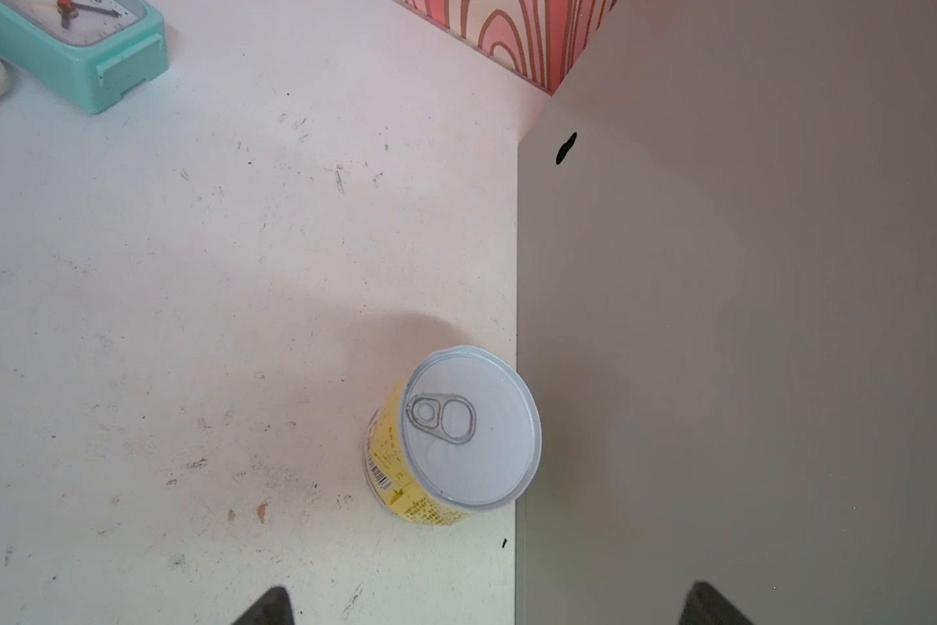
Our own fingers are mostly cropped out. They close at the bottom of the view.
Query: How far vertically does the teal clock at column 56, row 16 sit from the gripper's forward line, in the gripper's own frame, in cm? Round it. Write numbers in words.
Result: Up thirteen centimetres.
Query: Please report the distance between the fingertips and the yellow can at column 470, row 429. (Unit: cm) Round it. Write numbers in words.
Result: Eleven centimetres.
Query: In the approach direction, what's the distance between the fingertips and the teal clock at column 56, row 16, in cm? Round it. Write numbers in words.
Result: Twenty-one centimetres.
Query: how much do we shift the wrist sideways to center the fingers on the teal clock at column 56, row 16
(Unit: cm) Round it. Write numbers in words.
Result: Left twenty-one centimetres.
